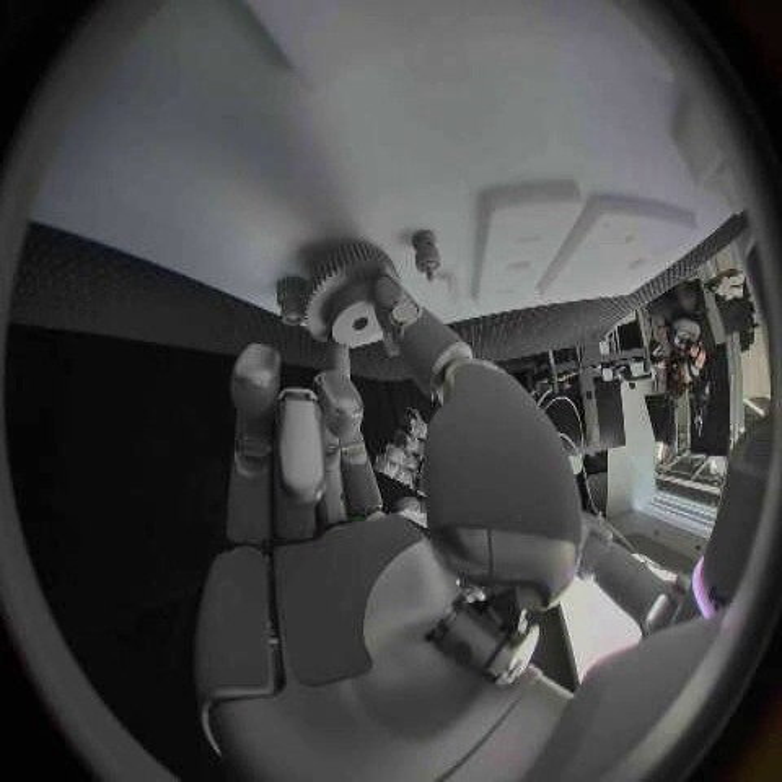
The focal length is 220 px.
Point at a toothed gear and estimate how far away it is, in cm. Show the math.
Pixel: (346, 272)
Endpoints: (306, 315), (375, 246)
Apparent span = √((375 - 306)² + (315 - 246)²) = 98 px
Physical span ≈ 5.1 cm
Depth = focal length · physical span / apparent span = 220 · 5.1 / 98 = 11.4 cm
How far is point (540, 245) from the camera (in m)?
0.105
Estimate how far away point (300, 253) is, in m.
0.108
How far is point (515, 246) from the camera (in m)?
0.109
